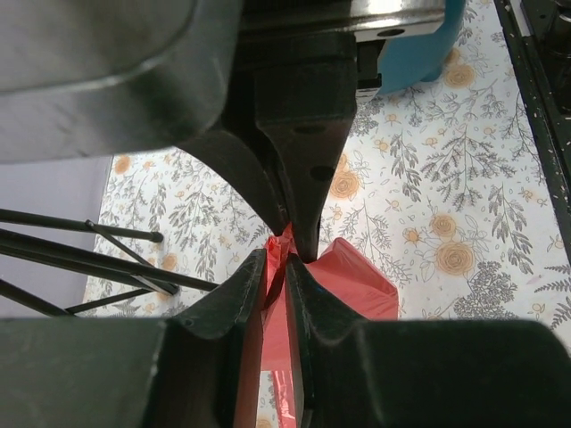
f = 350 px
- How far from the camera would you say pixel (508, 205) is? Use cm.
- around 40.4 centimetres
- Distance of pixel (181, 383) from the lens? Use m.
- around 0.040 metres
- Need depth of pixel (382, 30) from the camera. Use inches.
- around 3.0 inches
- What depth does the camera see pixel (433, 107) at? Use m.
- around 0.482 metres
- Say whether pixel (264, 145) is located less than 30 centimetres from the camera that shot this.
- yes
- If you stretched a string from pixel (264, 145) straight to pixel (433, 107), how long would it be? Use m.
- around 0.454 metres
